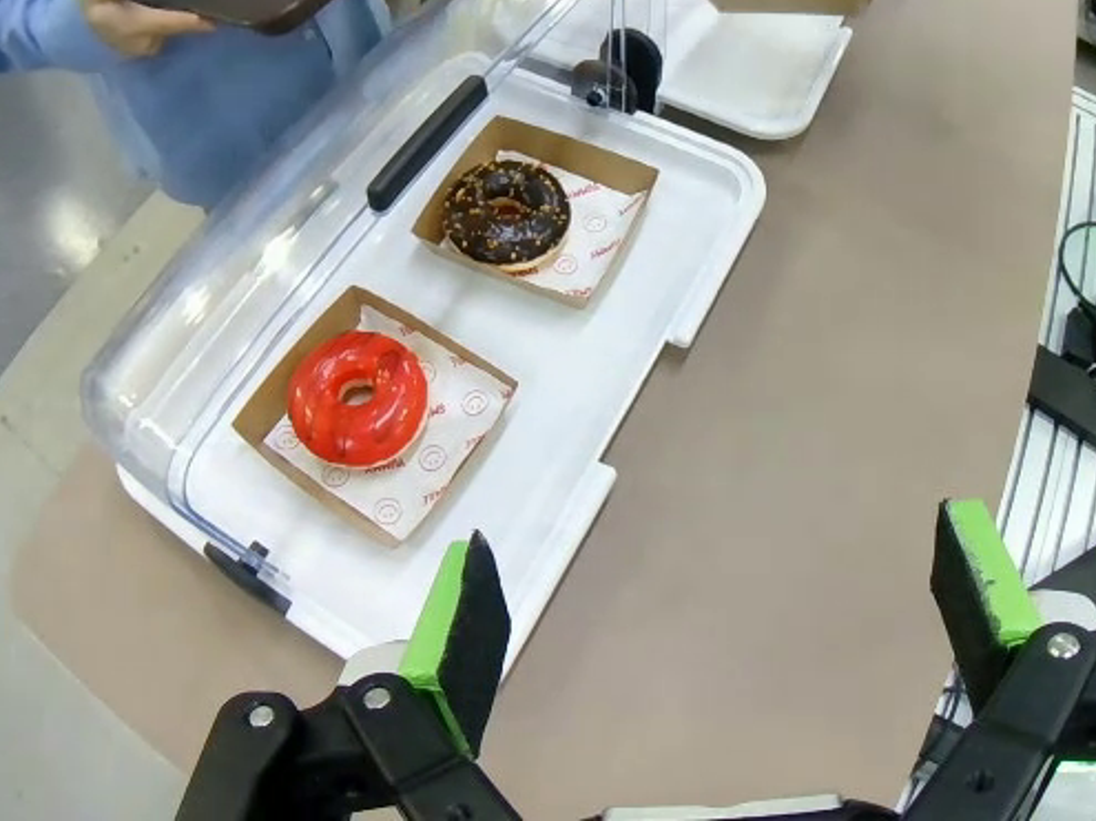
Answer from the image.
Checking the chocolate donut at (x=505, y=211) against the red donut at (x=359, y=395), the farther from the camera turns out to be the chocolate donut.
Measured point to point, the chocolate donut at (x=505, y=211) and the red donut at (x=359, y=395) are 17 cm apart.
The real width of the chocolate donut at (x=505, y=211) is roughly 9 cm.
